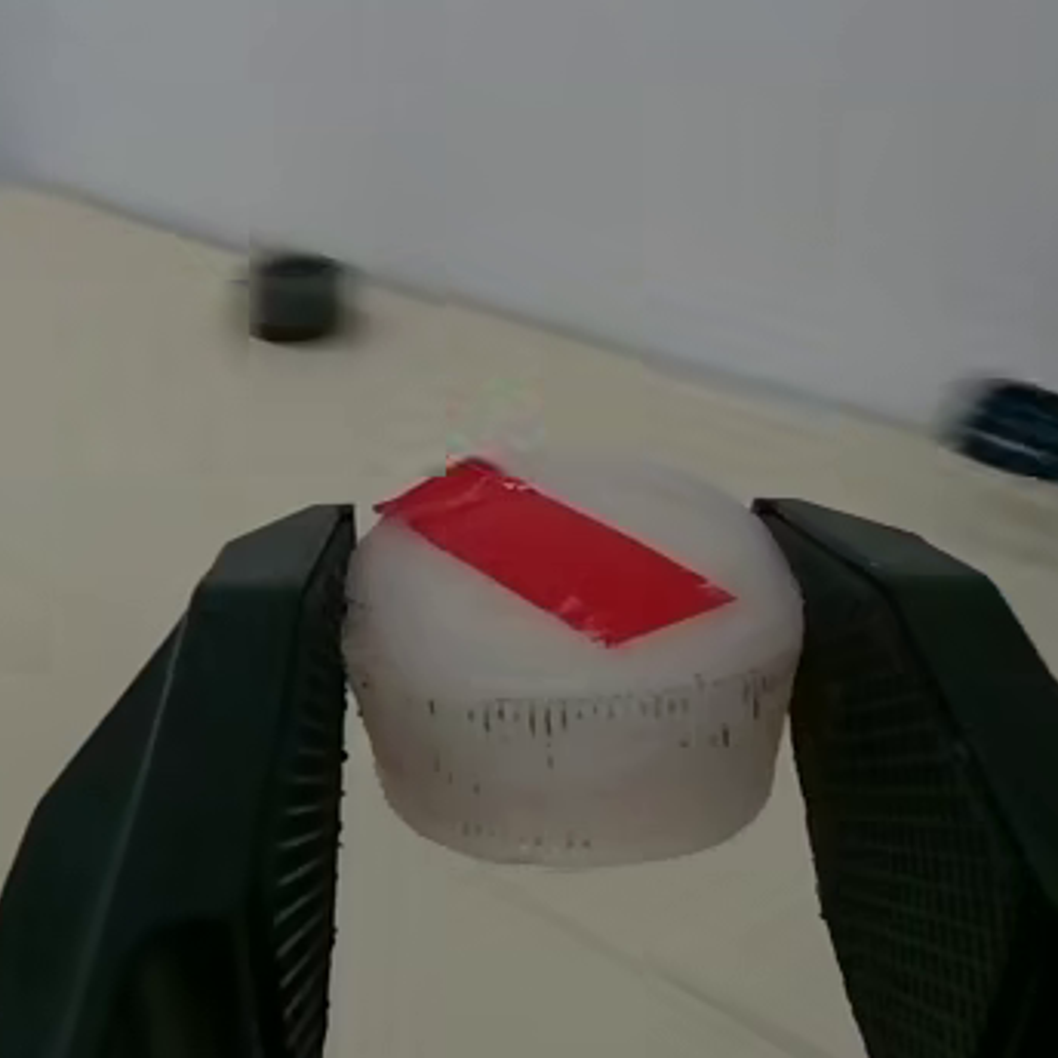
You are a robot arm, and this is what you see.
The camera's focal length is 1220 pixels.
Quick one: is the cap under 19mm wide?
no

